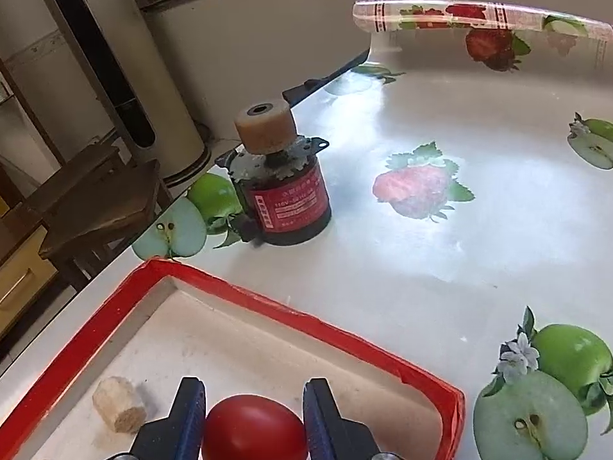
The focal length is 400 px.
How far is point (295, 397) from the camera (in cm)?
18.9
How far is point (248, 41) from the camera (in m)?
1.429
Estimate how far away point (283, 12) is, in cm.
122.0
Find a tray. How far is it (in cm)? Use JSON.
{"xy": [171, 322], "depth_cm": 25.1}
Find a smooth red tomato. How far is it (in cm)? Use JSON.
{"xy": [253, 441], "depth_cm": 11.1}
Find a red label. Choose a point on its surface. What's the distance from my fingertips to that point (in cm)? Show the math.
Where the fingertips would meet: pixel (254, 396), depth ≈ 12.9 cm
Red label: pixel (289, 206), depth ≈ 24.1 cm
Forward = object depth - fingertip depth = 24.1 - 12.9 = 11.2 cm
Right of the fingertips ≈ 2.2 cm
Down from the fingertips ≈ -8.7 cm
Straight-line distance = sqrt(forward^2 + right^2 + down^2) = sqrt(11.2^2 + 2.2^2 + (-8.7)^2) = 14.4 cm
